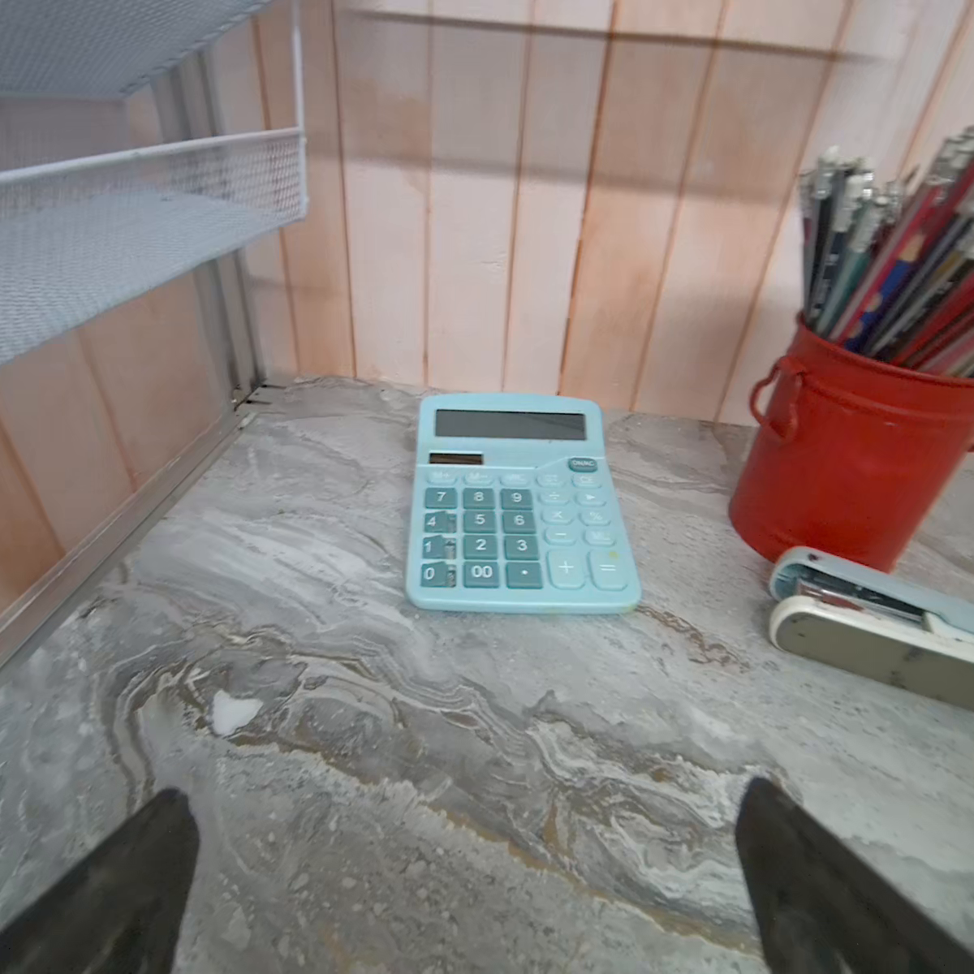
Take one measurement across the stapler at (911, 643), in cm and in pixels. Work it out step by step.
Real size ≈ 4.6 cm
Opposite edges: (897, 688), (929, 589)
Apparent size = sqrt((929 - 897)^2 + (688 - 589)^2) = 104 px
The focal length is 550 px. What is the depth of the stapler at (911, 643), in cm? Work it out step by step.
Distance = focal length * real size / apparent size = 550 * 4.6 / 104 = 24.3 cm
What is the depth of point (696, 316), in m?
0.409
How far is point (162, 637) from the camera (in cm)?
24.9
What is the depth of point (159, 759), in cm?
20.6
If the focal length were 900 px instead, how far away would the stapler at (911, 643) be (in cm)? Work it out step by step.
Distance = focal length * real size / apparent size = 900 * 4.6 / 104 = 39.8 cm
